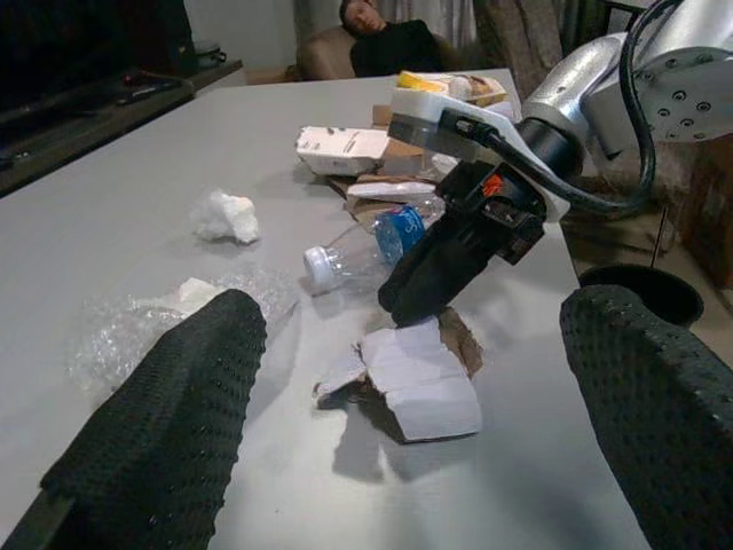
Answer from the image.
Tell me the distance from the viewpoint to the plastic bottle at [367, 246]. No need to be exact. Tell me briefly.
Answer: Estimated at 354 millimetres.
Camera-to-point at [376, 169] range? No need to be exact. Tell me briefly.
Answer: Maybe 497 millimetres.
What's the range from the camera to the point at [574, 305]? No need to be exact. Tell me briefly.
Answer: Roughly 95 millimetres from the viewpoint.
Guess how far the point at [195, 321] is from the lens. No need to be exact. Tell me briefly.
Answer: It's about 81 millimetres away.
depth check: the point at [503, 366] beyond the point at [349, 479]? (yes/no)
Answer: Yes
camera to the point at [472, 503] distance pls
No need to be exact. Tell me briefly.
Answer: Maybe 213 millimetres.
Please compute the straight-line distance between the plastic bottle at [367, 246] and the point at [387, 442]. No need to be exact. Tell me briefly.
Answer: Close to 154 millimetres.
